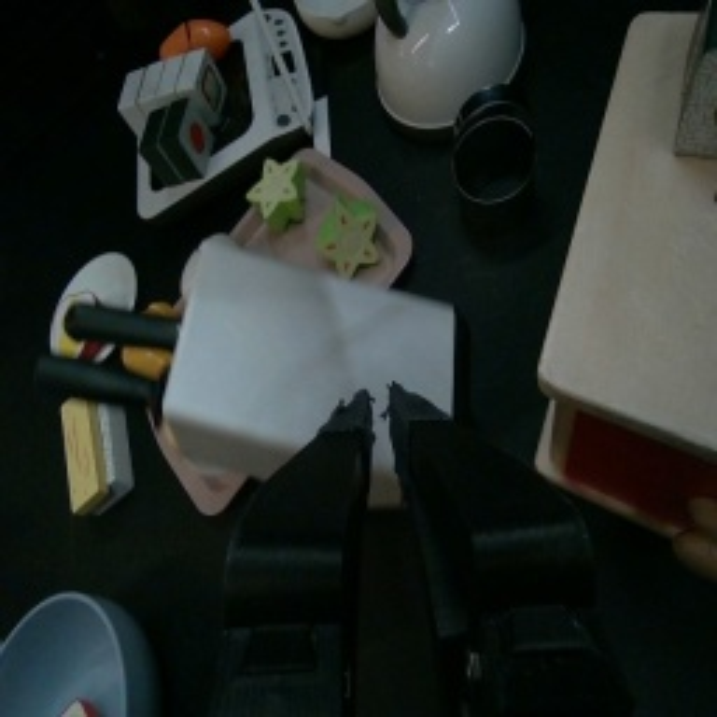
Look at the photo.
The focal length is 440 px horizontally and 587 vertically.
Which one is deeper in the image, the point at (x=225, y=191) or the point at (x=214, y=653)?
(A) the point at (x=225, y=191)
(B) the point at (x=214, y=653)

A

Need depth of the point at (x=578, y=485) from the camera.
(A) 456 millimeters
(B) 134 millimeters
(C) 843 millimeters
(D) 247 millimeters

D

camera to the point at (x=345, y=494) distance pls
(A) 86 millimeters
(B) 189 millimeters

A

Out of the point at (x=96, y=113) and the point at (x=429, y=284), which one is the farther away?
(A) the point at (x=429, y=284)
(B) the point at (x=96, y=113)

B

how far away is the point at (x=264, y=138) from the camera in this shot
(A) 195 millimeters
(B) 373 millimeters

B

